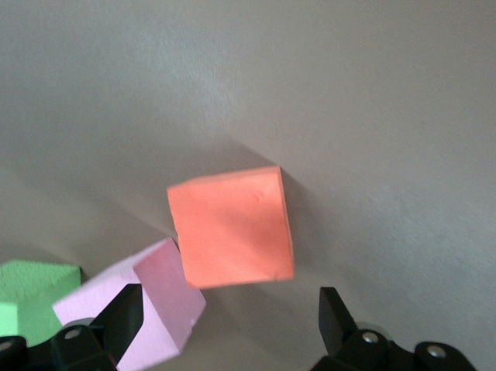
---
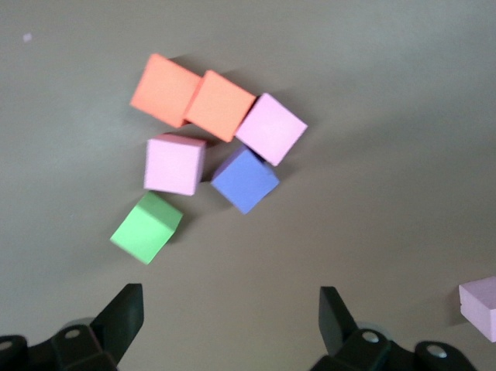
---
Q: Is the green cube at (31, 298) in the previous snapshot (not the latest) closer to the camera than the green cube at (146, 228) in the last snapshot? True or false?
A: True.
